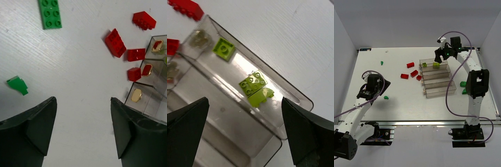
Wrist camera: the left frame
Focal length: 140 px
Is the small green brick near 18,84 less than 210 mm away from the gripper tips or not?
yes
